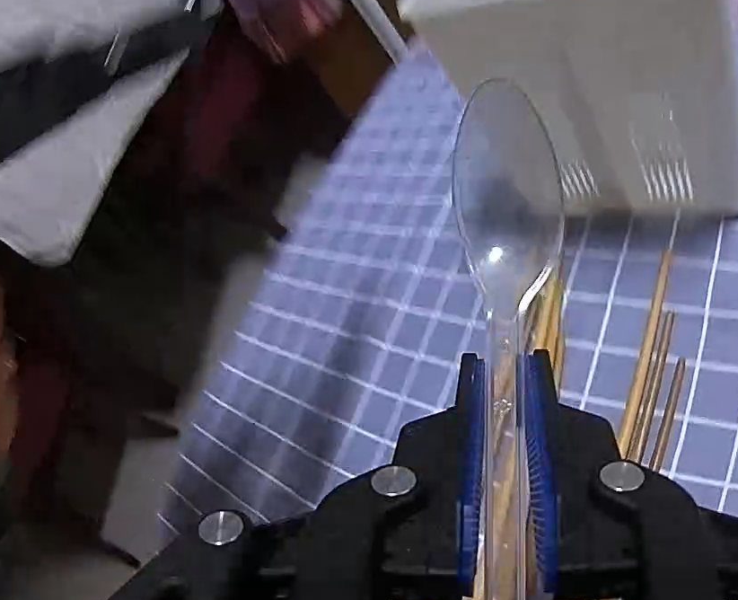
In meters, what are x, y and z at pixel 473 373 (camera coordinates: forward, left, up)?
(0.116, -0.022, -0.016)

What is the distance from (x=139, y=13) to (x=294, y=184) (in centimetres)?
97.9

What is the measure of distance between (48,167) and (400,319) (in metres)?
0.839

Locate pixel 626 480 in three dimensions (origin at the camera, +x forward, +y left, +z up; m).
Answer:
(0.075, -0.038, -0.029)

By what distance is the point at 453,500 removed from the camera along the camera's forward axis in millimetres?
82

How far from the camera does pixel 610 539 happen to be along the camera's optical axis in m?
0.068

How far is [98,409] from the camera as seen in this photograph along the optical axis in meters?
1.701

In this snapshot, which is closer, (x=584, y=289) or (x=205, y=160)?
(x=584, y=289)

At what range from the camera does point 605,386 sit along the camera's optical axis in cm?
24.6

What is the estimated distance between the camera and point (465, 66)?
0.226m

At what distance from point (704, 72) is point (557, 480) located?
172mm

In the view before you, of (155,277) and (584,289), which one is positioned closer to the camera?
(584,289)

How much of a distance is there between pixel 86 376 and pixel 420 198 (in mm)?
1424

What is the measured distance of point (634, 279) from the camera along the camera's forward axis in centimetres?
26.2

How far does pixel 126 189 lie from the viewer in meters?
1.514

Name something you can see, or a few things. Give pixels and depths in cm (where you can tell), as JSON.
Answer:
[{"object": "white plastic utensil holder", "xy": [591, 52], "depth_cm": 18.6}, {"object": "clear plastic spoon", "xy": [507, 178]}]

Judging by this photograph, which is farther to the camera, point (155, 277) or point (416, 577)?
point (155, 277)

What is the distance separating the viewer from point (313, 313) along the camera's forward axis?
1.302 ft
